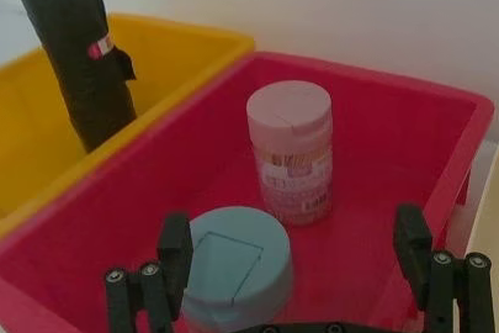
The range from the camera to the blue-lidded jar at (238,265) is 18 centimeters.
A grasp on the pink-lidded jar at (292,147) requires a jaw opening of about 4 centimeters.
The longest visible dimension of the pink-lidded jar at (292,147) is 9 centimeters.
